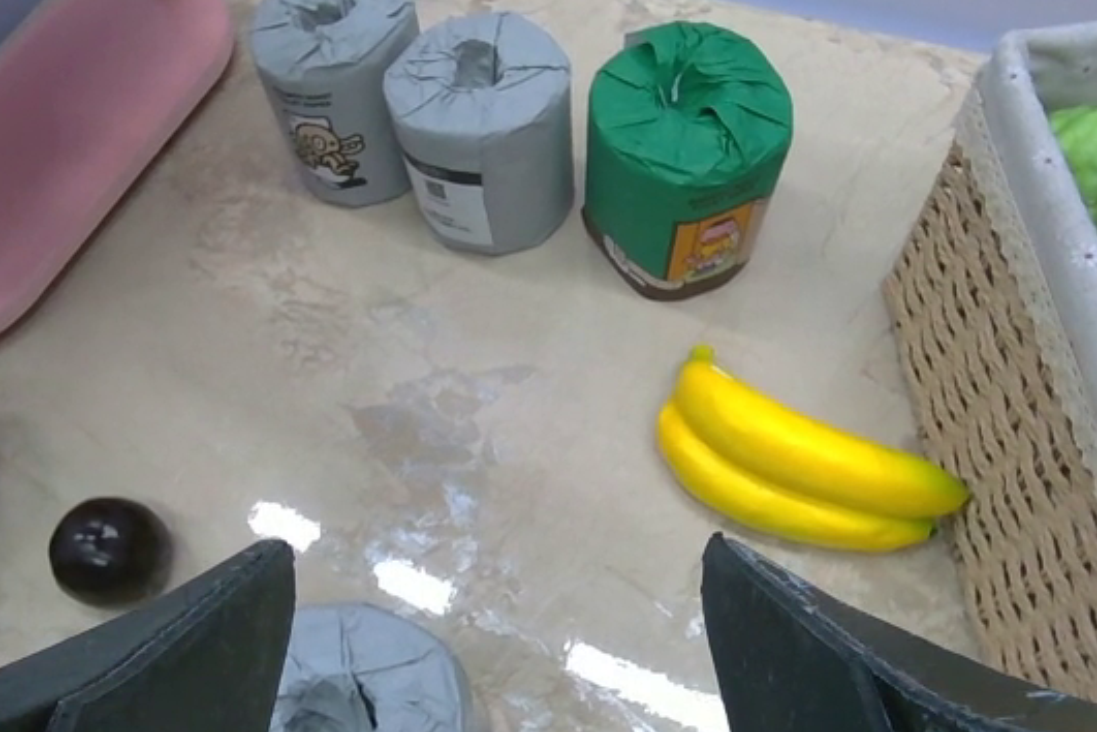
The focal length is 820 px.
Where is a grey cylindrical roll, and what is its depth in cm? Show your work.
Position in the image: (478, 92)
Edges: (474, 14), (483, 252)
Span in pixels = sqrt((483 - 474)^2 + (252 - 14)^2) = 238 px
True span ≈ 14.0 cm
Depth = focal length * true span / span in pixels = 820 * 14.0 / 238 = 48.2 cm
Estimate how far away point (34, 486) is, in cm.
51.4
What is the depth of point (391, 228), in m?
0.571
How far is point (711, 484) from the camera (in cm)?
43.7
